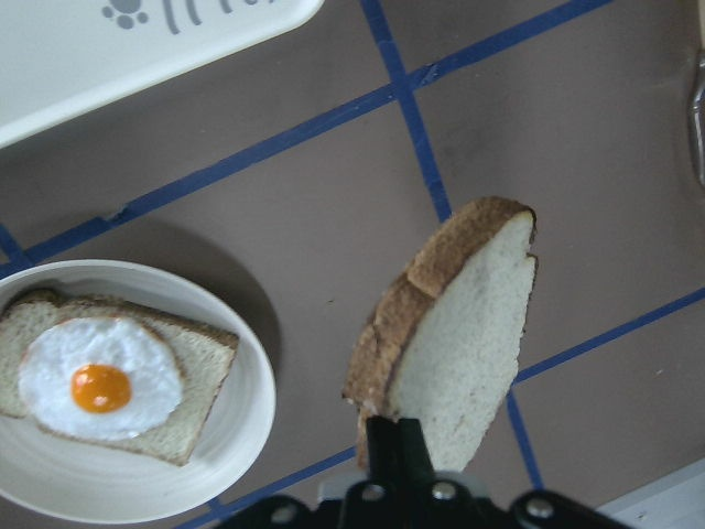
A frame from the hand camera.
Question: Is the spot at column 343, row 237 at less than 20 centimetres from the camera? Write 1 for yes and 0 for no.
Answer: 0

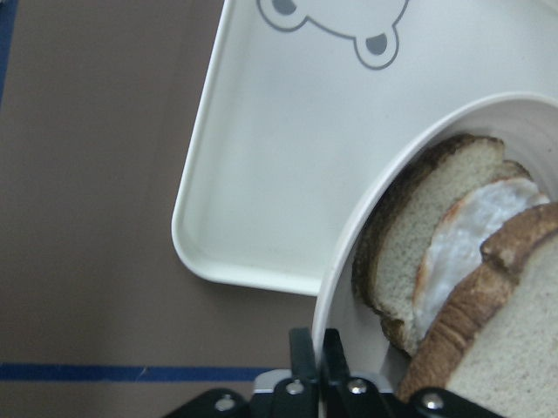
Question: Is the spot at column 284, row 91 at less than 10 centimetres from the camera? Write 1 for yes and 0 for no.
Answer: 0

